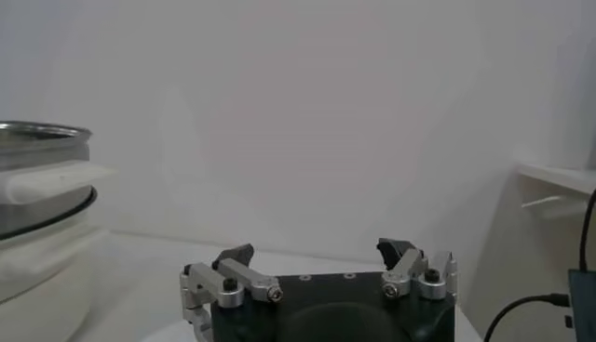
Camera-to-surface at x=300, y=81 range, in centimeters? 52.9 cm
Would you say the surface at x=565, y=189 is behind the surface at x=142, y=209, depth-wise, from the camera's view? nope
distance camera the surface at x=59, y=50
(Unit: centimeters) 55.7 cm
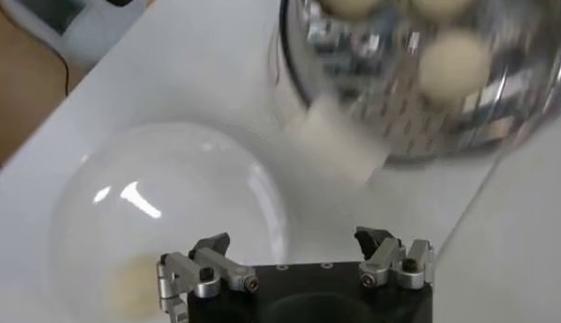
Camera-to-surface at x=61, y=307 range, in centimeters? 40.4 cm
Would you say the surface at x=63, y=270 is behind the surface at x=327, y=86, depth-wise, from the camera's view? yep
distance camera the surface at x=216, y=190
(Unit: centimeters) 44.8 cm
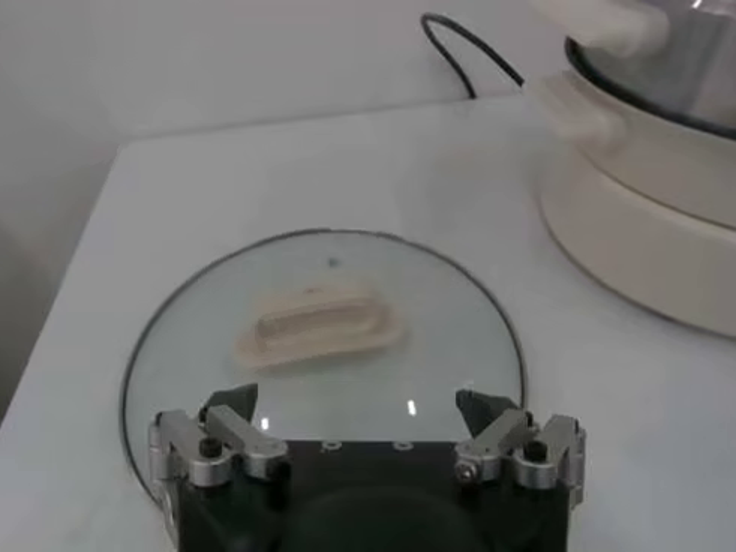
Camera-to-surface at x=26, y=59 range, in centimeters? 50.6 cm
Would you say the surface at x=170, y=275 is behind the surface at x=353, y=288, depth-wise, from the camera's view? yep
distance camera the surface at x=219, y=173
(Unit: centimeters) 53.3 cm
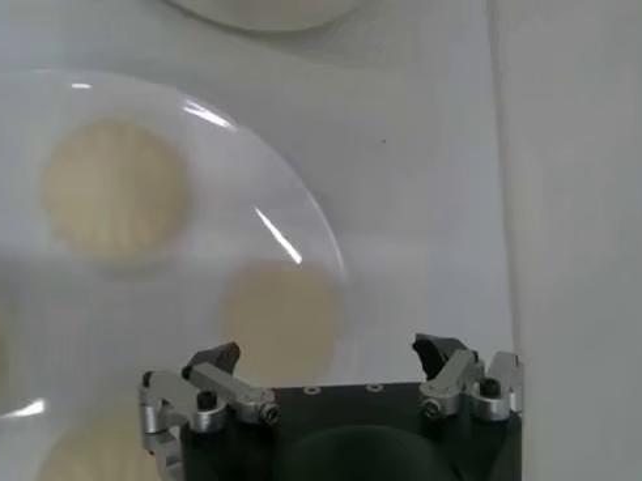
Camera-to-surface at x=548, y=64 range, in centimeters? 51.3 cm
Would you say the surface at x=309, y=49 is behind the surface at x=219, y=263, depth-wise, from the camera's view? yep
distance camera the surface at x=141, y=162
(Unit: centimeters) 27.4 cm
